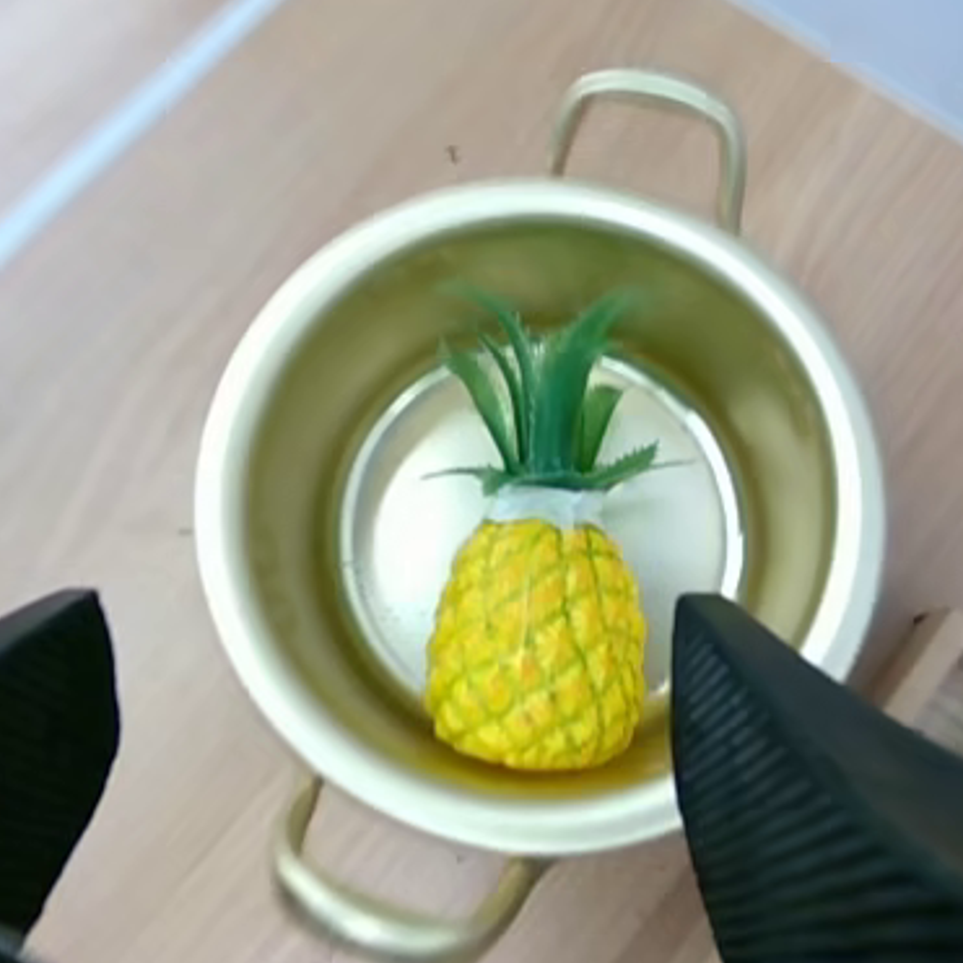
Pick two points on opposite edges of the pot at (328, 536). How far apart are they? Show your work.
Physical span ≈ 16.2 cm
Edge pixels: (250, 693), (825, 329)
Span in the image = √((825 - 250)² + (693 - 329)²) = 681 px
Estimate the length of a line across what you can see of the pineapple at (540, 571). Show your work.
Physical span ≈ 11.7 cm
Edge pixels: (530, 770), (553, 334)
Span in the image = √((553 - 530)² + (770 - 334)²) = 437 px
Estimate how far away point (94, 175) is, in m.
0.367
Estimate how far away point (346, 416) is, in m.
0.294
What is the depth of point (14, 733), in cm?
9.4
